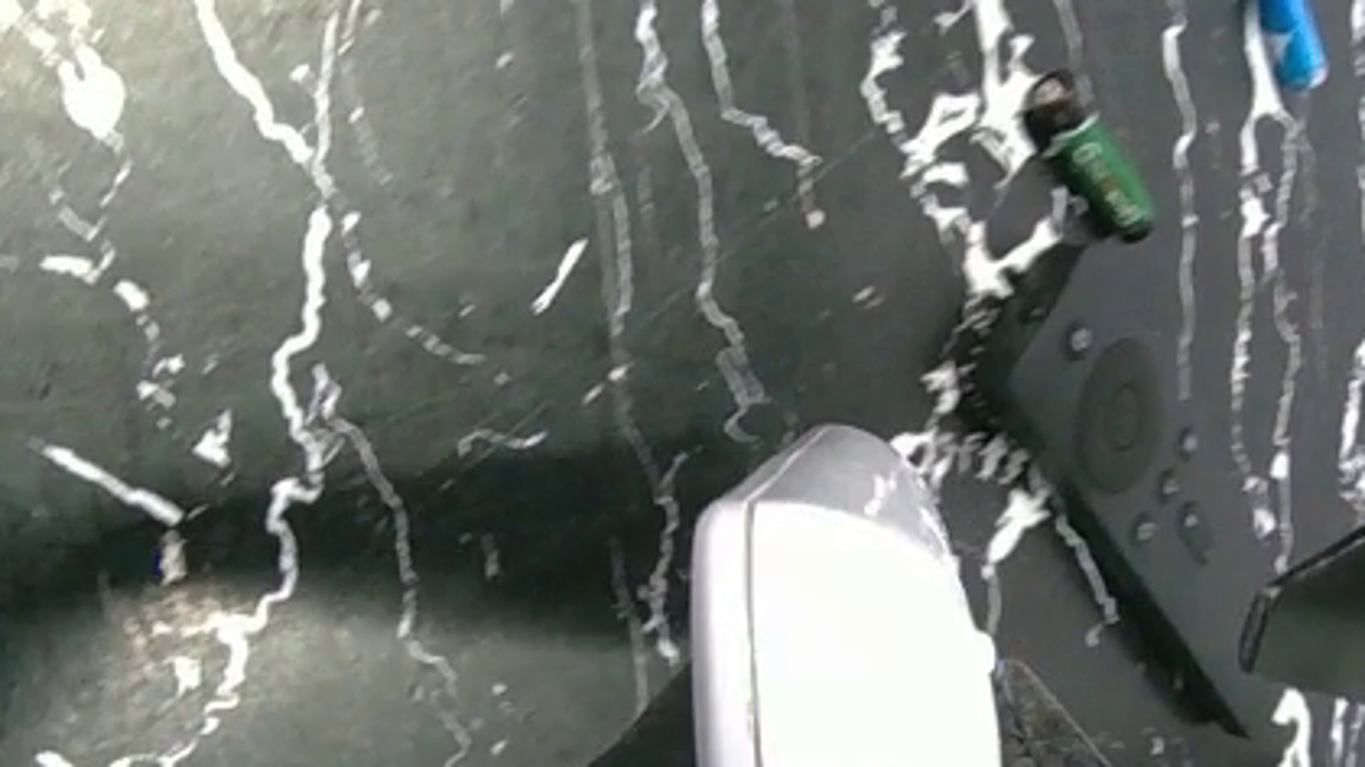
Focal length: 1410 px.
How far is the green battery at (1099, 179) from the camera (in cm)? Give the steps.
Physical span ≈ 4.1 cm
Endpoints: (1033, 81), (1141, 240)
Span in the image = √((1141 − 1033)² + (240 − 81)²) = 192 px
Distance from the camera = focal length × physical span / span in the image = 1410 × 4.1 / 192 = 30.1 cm
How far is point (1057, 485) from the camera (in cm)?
29.5
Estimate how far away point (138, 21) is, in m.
0.161
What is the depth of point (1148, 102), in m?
0.307
